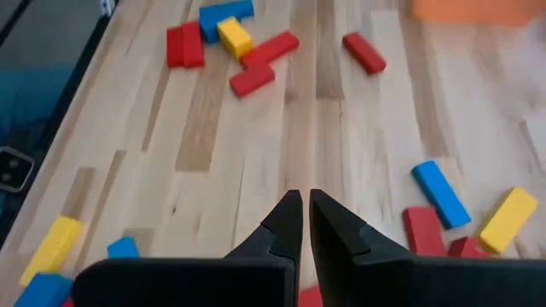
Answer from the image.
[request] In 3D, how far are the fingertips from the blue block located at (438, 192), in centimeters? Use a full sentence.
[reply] The straight-line distance between the gripper tips and the blue block located at (438, 192) is 25.5 centimeters.
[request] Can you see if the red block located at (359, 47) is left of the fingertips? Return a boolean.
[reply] false
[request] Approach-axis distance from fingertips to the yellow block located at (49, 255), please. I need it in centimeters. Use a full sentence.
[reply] The axial distance from the jaws to the yellow block located at (49, 255) is 14.3 centimeters.
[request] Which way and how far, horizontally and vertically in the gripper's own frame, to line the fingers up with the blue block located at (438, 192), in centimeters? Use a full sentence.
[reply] To center the blue block located at (438, 192) on the tool axis, the gripper moves 16.6 centimeters to the right and 8.9 centimeters down.
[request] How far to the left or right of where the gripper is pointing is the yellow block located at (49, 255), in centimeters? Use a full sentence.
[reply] The horizontal offset in the image from the tool tip to the yellow block located at (49, 255) is 25.8 centimeters to the left.
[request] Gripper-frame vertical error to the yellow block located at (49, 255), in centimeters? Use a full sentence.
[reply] The gripper's vertical error to the yellow block located at (49, 255), expressed in its own frame, is 15.1 centimeters down.
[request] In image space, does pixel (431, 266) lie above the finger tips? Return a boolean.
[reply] False.
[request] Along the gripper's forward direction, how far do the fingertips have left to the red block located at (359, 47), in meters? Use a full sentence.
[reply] Ignoring sideways offset, the red block located at (359, 47) is ahead of the fingertips along the gripper's axis by 0.334 meters.
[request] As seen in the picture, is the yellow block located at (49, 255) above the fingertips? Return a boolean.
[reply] False.
